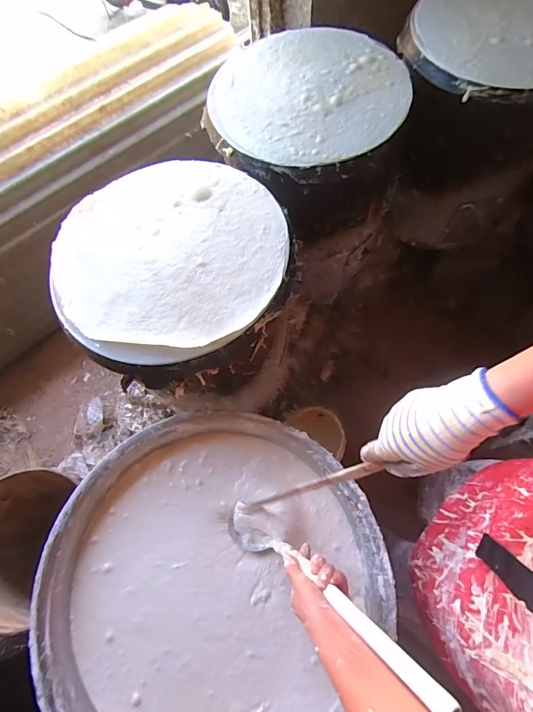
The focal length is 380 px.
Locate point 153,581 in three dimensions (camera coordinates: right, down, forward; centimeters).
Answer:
(-18.3, 36.4, 61.3)

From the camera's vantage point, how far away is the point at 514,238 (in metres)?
1.176

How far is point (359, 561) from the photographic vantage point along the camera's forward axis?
1.956 ft

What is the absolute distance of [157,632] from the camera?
589 millimetres

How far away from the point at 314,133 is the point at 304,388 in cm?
80.7

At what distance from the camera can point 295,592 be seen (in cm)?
47.4

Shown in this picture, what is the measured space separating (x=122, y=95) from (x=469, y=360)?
1492 mm

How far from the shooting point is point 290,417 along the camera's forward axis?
2.829 feet

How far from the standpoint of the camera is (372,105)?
69.1 cm

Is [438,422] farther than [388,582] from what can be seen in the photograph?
No

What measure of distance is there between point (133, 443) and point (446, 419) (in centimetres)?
50.8

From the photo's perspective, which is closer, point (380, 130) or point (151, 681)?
point (151, 681)

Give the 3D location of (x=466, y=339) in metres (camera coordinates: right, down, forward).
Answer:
(0.739, -0.059, 1.399)

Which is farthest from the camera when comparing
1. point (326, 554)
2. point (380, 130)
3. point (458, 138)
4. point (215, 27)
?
point (215, 27)

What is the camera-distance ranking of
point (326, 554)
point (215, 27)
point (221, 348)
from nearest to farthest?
point (221, 348), point (326, 554), point (215, 27)

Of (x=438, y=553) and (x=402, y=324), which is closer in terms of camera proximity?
(x=438, y=553)

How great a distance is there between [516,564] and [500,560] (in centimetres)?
4.6

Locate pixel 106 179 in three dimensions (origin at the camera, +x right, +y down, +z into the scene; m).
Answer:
(-0.541, -0.594, 1.282)

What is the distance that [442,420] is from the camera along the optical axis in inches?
13.39

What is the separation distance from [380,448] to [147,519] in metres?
0.450

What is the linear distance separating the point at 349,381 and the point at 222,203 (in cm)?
87.3

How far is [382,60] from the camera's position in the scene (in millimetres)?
733

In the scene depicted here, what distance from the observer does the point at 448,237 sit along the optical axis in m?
1.070
